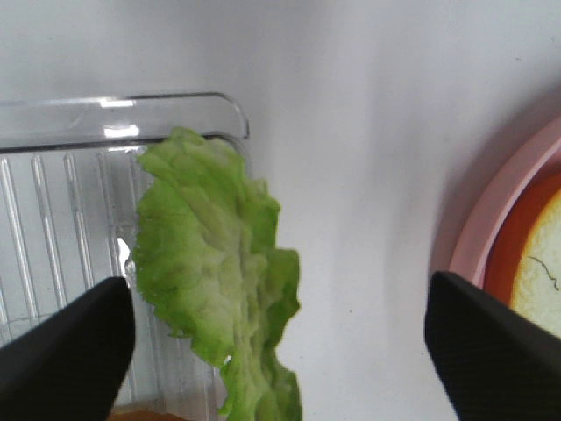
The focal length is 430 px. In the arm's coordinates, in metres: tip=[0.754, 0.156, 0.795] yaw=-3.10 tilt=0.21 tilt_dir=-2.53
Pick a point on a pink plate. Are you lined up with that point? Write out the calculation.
Pink plate: pixel (536, 160)
Where the gripper would land: (278, 305)
Error right in the image ~ 0.112 m
Error up in the image ~ 0.031 m
Image right, in the arm's axes = (cos(yaw), sin(yaw)) = (cos(-3.10), sin(-3.10)) = (-0.999, -0.042)
Image up, in the arm's axes = (-sin(yaw), cos(yaw)) = (0.042, -0.999)
Move = error right * image right + error up * image up = 0.112 * (-0.999, -0.042) + 0.031 * (0.042, -0.999) = (-0.111, -0.036) m
Goal = tip + move = (0.754, 0.156) + (-0.111, -0.036) = (0.643, 0.120) m
Distance to move = sqrt((-0.111)**2 + (-0.036)**2) = 0.117 m
Lined up (within 0.02 m)? 0.117 >= 0.02, so no
